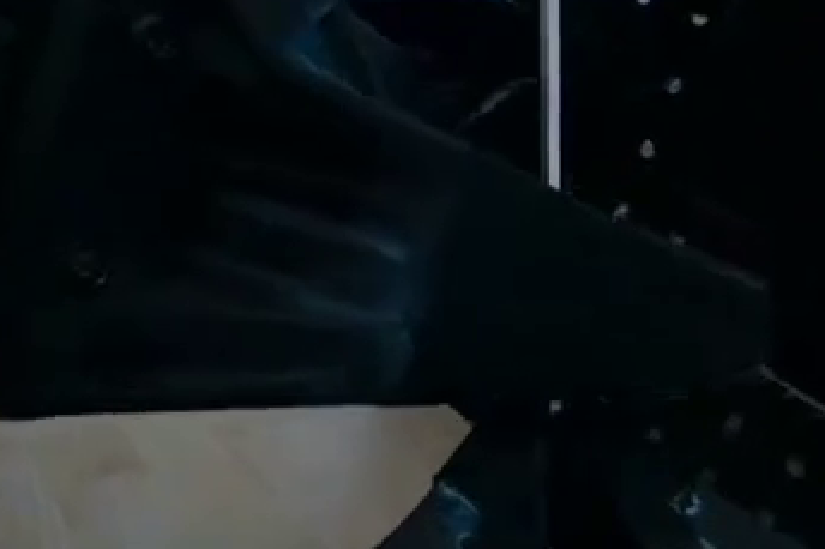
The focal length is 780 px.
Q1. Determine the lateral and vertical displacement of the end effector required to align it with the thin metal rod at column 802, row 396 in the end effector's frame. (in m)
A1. The gripper should go 0.135 m to the right and 0.110 m down.

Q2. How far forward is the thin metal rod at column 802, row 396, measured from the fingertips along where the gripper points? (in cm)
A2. 20.2 cm forward.

